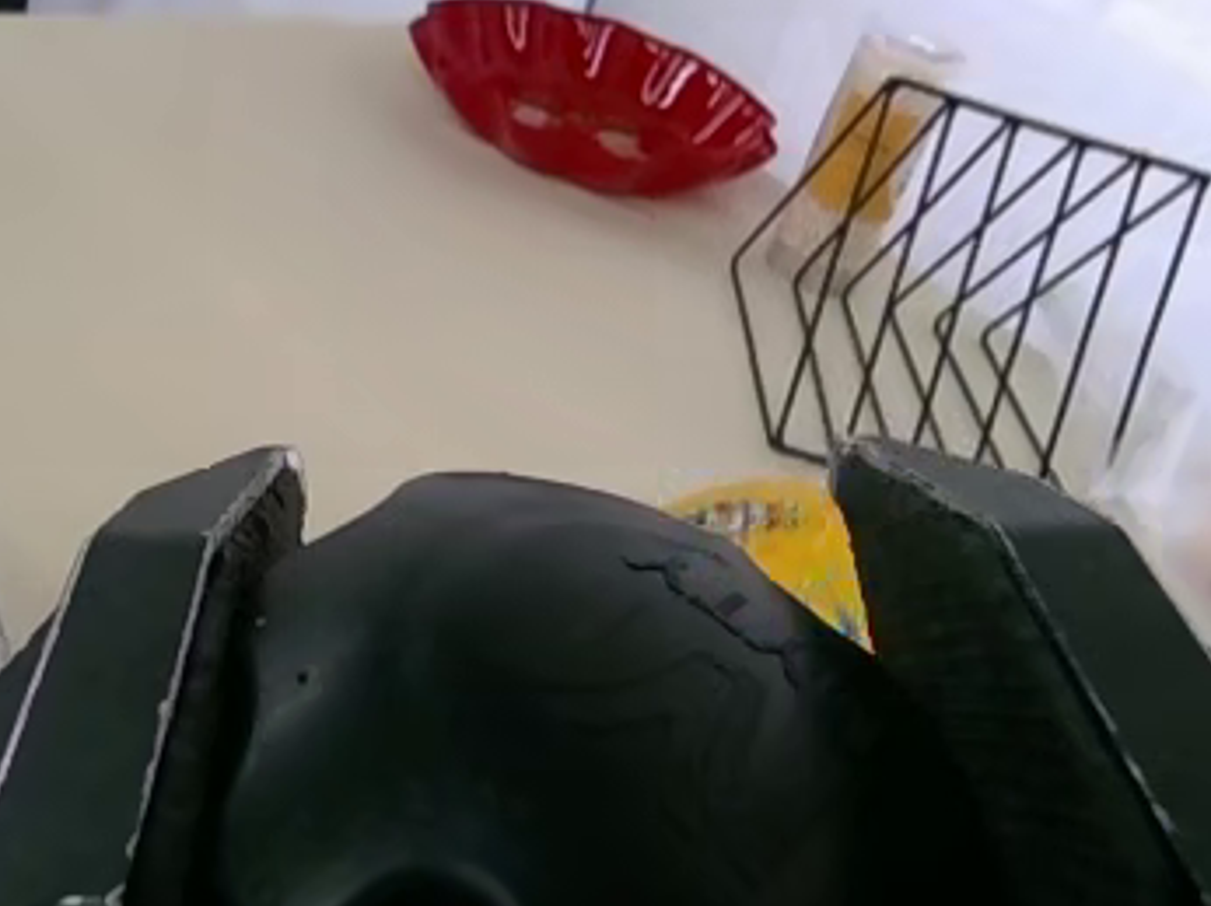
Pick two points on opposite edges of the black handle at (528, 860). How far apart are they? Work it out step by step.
True span ≈ 4.0 cm
Opposite edges: (211, 860), (978, 860)
Span in pixels = 978 - 211 = 767 px
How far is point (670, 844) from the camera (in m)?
0.07
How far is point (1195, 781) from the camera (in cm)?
6.0
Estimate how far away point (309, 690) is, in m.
0.07
